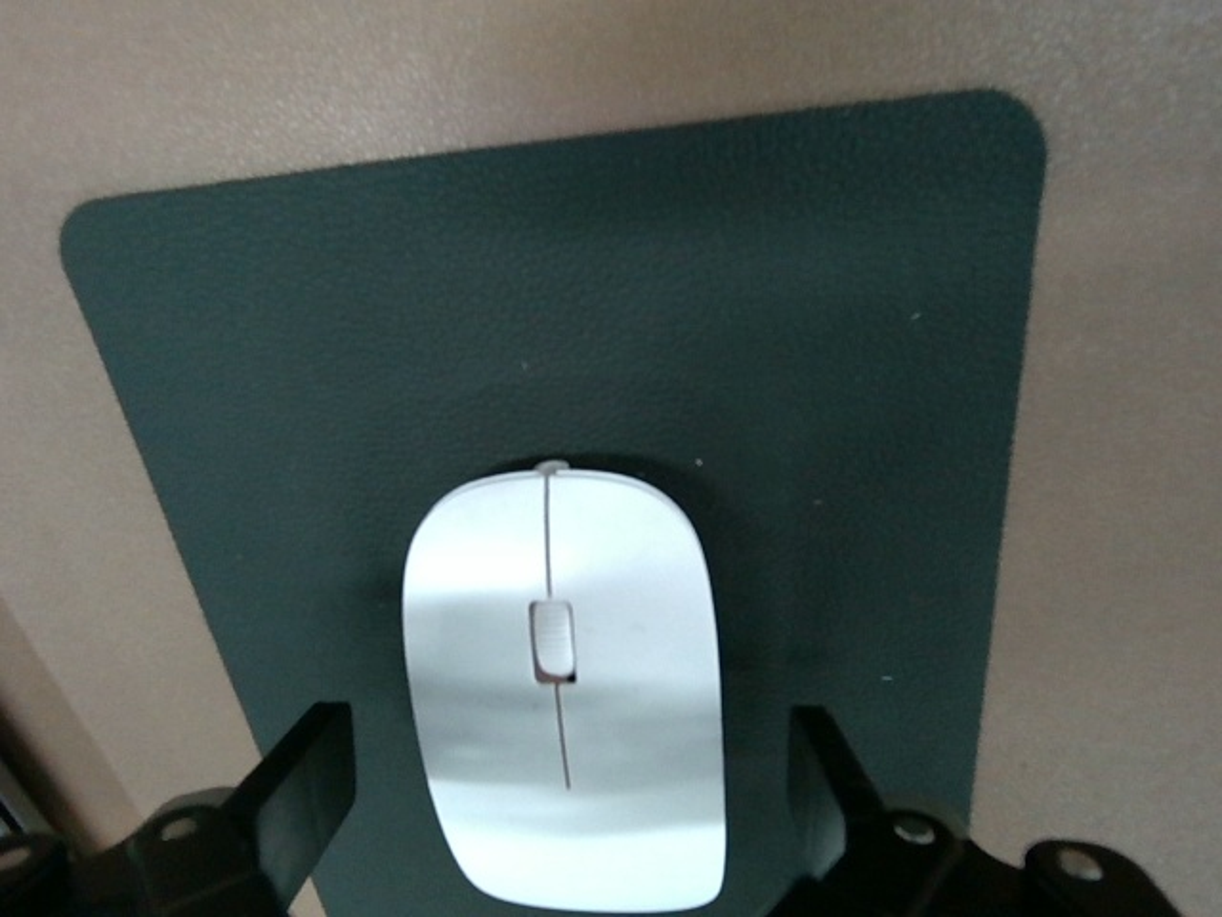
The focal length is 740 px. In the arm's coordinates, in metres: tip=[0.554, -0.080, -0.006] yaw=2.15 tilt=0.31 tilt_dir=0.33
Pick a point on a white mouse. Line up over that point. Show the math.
White mouse: at (562, 686)
Where the gripper would land: (570, 746)
Gap right in the picture ~ 0.004 m
Gap up in the picture ~ 0.035 m
Picture right, in the arm's axes = (cos(yaw), sin(yaw)) = (cos(2.15), sin(2.15)) = (-0.547, 0.837)
Picture up, in the arm's axes = (-sin(yaw), cos(yaw)) = (-0.837, -0.547)
Move = gap right * picture right + gap up * picture up = 0.004 * (-0.547, 0.837) + 0.035 * (-0.837, -0.547) = (-0.031, -0.016) m
New position = tip + move = (0.554, -0.080) + (-0.031, -0.016) = (0.523, -0.096) m
Distance to move = sqrt((-0.031)**2 + (-0.016)**2) = 0.035 m
Already lined up (within 0.02 m)? 0.035 >= 0.02, so no
